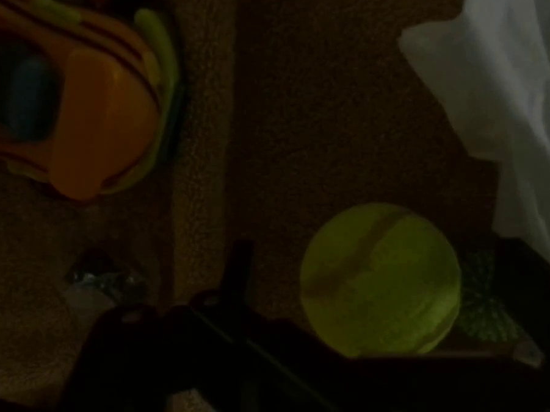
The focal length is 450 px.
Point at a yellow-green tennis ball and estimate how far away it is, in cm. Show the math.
Location: (380, 272)
Edge pixels: (301, 283), (460, 274)
Size in pixels = √((460 - 301)² + (283 - 274)²) = 159 px
Physical size ≈ 5.8 cm
Depth = focal length × physical size / size in pixels = 450 × 5.8 / 159 = 16.4 cm
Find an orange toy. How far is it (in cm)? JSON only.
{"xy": [96, 155], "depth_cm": 14.6}
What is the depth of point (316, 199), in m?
0.20
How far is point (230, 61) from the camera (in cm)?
16.9
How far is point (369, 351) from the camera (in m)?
0.16
